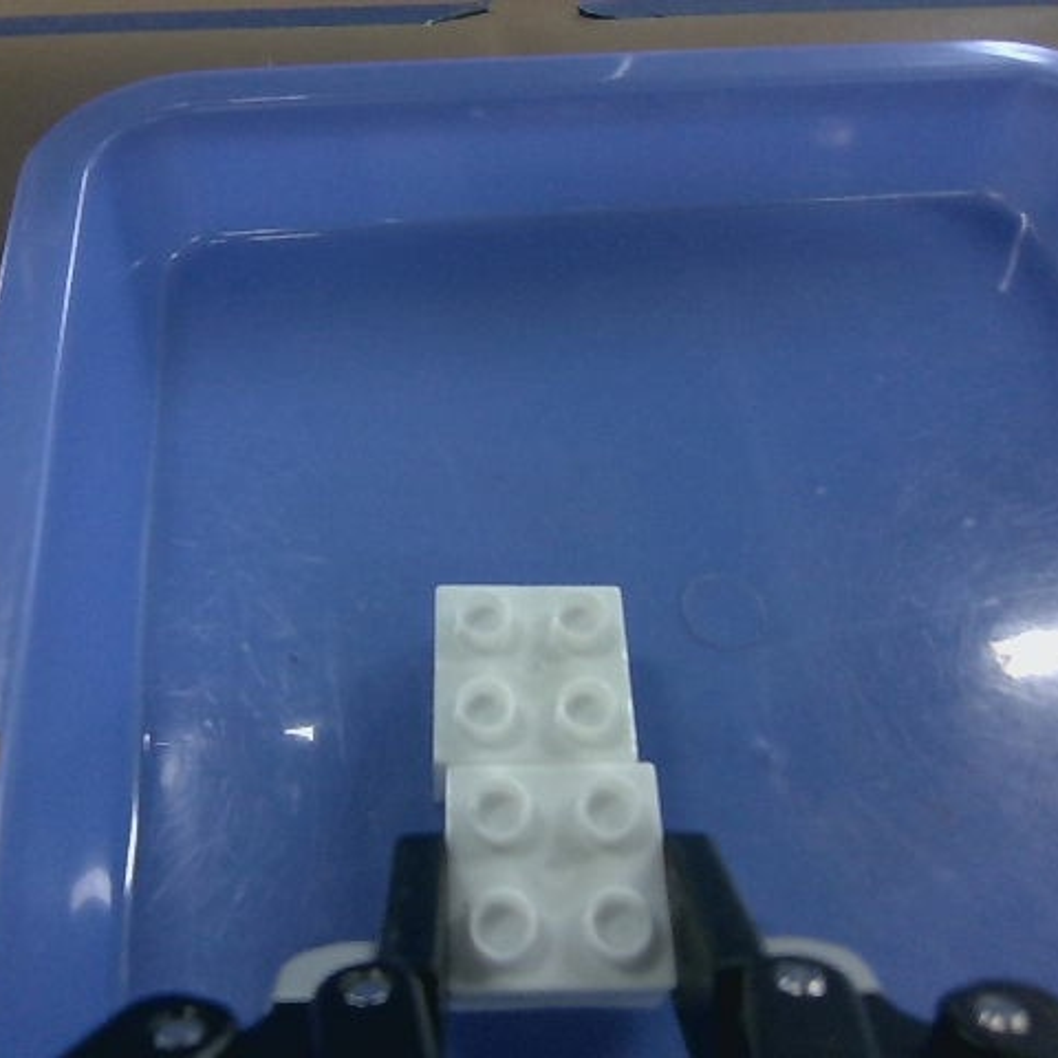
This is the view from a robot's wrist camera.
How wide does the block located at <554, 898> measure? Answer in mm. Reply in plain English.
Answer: About 30 millimetres.
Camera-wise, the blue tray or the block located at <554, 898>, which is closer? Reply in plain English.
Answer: The nearer one is the block.
